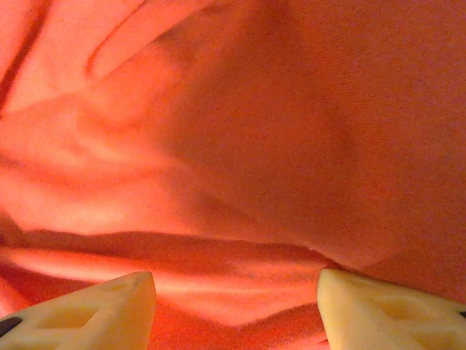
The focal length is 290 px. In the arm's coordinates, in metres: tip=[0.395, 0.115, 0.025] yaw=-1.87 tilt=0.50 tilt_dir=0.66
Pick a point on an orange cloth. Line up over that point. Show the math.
Orange cloth: at (230, 149)
Spot straight below the gripper: (246, 273)
Error right in the picture ≈ -0.007 m
Error up in the picture ≈ 0.043 m
Picture right, in the arm's axes = (cos(yaw), sin(yaw)) = (cos(-1.87), sin(-1.87)) = (-0.295, -0.956)
Picture up, in the arm's axes = (-sin(yaw), cos(yaw)) = (0.956, -0.295)
Move = error right × picture right + error up × picture up = -0.007 × (-0.295, -0.956) + 0.043 × (0.956, -0.295) = (0.043, -0.006) m
New position = tip + move = (0.395, 0.115) + (0.043, -0.006) = (0.438, 0.109) m
Length of the move = √(0.043² + (-0.006)²) = 0.043 m
Lined up already (within 0.02 m)? 0.043 ≥ 0.02, so no
